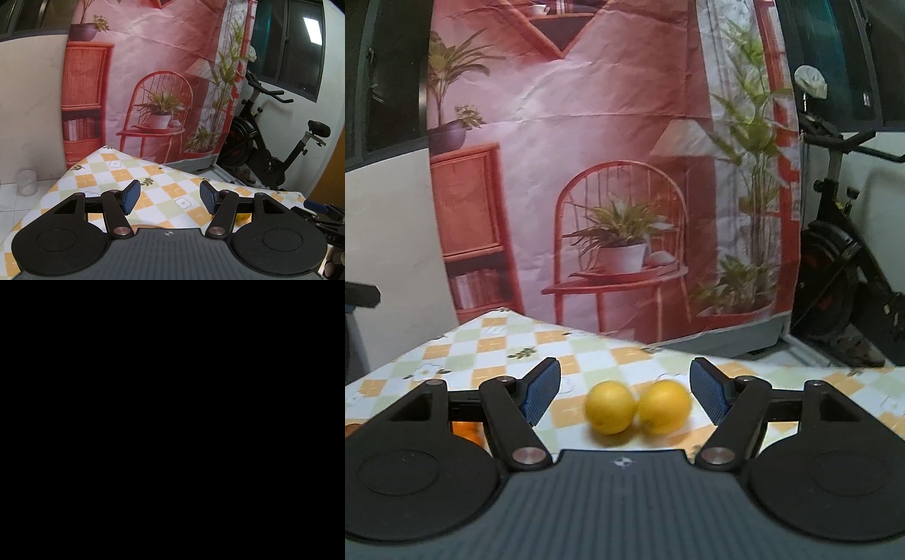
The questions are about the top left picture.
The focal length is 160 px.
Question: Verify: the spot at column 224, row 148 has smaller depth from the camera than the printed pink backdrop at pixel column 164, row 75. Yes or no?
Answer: No

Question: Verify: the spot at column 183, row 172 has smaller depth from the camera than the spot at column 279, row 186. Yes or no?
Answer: Yes

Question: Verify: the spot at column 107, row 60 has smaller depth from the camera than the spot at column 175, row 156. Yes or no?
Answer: Yes

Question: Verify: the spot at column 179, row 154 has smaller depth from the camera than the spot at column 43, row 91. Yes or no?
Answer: No

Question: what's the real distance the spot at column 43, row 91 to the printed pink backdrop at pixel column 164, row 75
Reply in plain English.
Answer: approx 0.724 m

